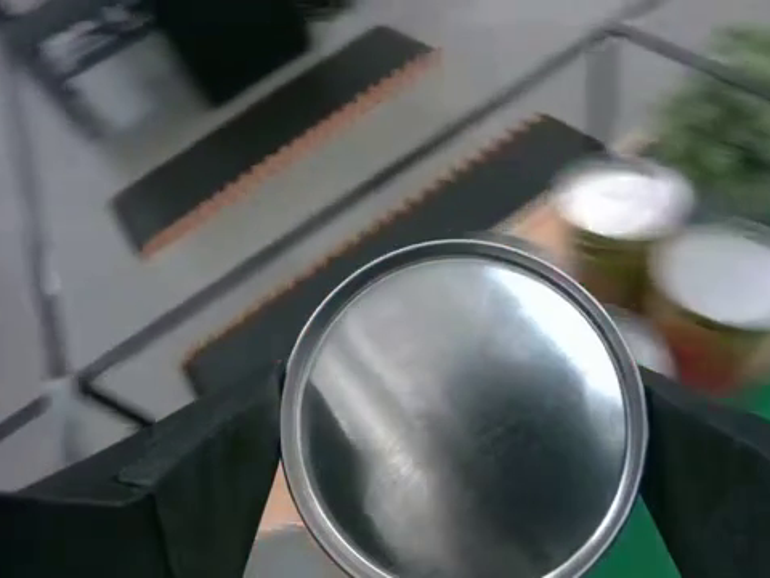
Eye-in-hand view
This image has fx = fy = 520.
Along the direction of approach, how far does the can seen at (740, 280) lie ahead of the tips?
(1) 0.069 meters
(2) 0.149 meters
2
On which side, left or right, of the fingers is the can seen at (740, 280)?
(1) right
(2) left
1
